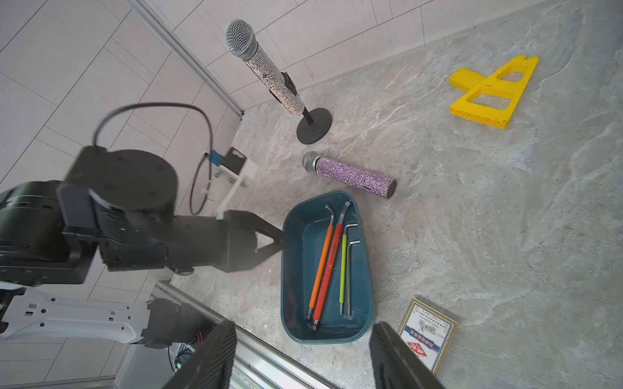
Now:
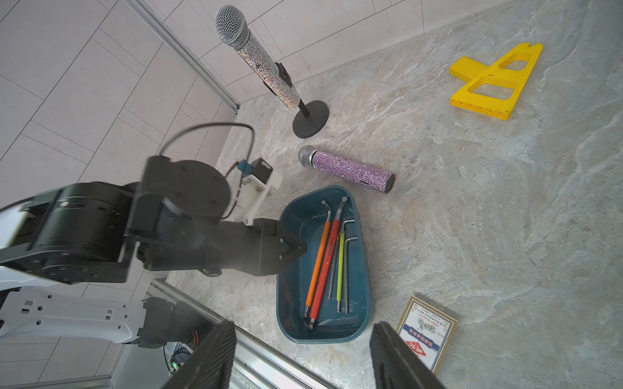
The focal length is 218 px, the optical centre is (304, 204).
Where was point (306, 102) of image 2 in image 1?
[309, 109]
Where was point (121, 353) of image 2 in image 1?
[125, 353]
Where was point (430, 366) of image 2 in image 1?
[431, 366]
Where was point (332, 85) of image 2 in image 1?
[335, 93]
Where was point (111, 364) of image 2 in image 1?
[115, 364]
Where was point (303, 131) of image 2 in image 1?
[307, 137]
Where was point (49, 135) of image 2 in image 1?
[61, 140]
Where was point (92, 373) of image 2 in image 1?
[96, 373]
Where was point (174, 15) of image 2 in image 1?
[183, 25]
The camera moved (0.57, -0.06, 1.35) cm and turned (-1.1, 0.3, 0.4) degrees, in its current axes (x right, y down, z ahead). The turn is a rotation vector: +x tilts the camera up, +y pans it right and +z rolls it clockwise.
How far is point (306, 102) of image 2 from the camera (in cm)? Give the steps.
Same point in image 1: (309, 109)
Lens distortion: small, but non-square pixels can throw off triangulation
Depth ~ 71.5 cm
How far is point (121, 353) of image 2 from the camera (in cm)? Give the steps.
Same point in image 1: (125, 353)
Lens distortion: small, but non-square pixels can throw off triangulation
Depth ~ 70.7 cm
